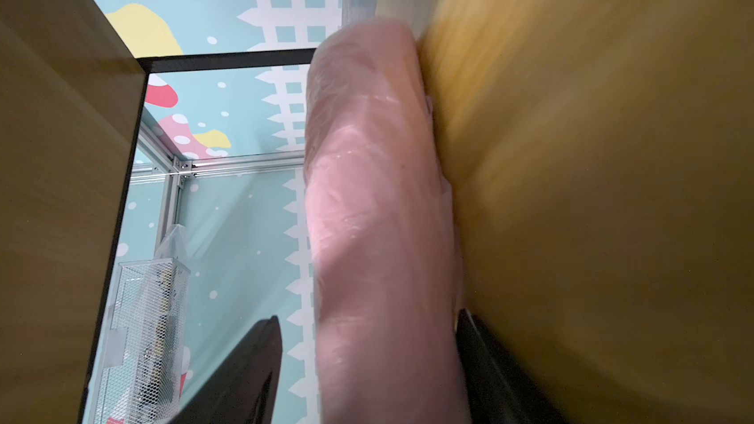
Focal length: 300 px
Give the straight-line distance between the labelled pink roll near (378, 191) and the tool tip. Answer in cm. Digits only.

4.8

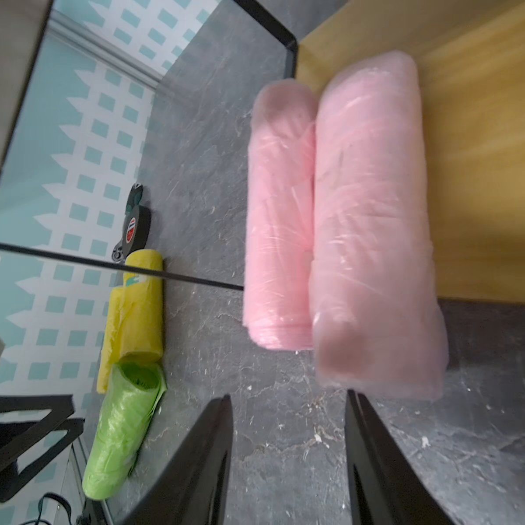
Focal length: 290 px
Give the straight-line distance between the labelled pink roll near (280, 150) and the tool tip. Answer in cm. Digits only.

12.3

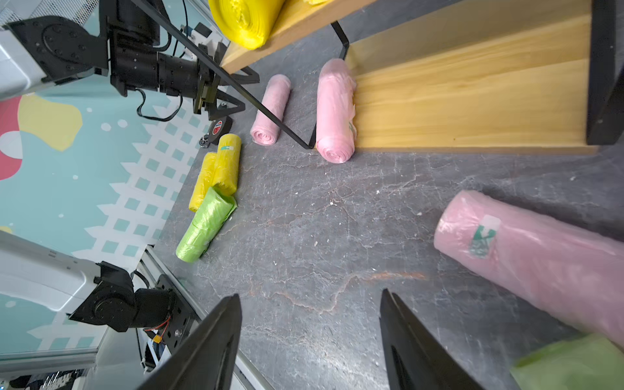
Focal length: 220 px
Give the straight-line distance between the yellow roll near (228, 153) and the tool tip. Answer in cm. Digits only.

43.8

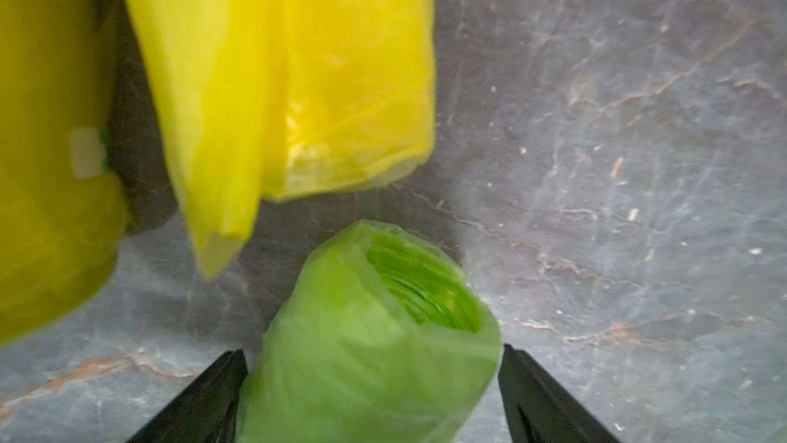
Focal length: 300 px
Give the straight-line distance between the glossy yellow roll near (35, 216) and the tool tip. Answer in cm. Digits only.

8.8

